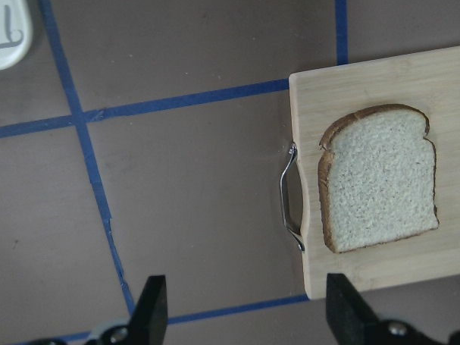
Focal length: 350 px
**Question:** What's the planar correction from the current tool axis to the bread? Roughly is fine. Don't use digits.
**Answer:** right one hundred thirty-six millimetres, up forty-three millimetres

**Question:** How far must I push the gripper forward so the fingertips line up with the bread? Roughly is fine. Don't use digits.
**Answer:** one hundred seventy millimetres

